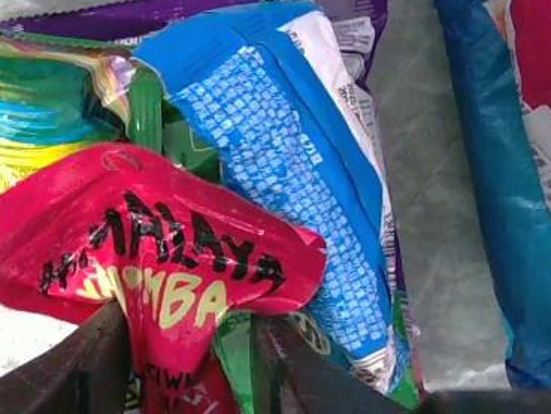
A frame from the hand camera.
* **depth of the crumpled red packet near (129, 262):** 12.1 centimeters
* **distance from camera to the spot at pixel (218, 377):** 13.3 centimeters
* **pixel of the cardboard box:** no cardboard box visible
* **pixel of the blue packet:** (502, 187)
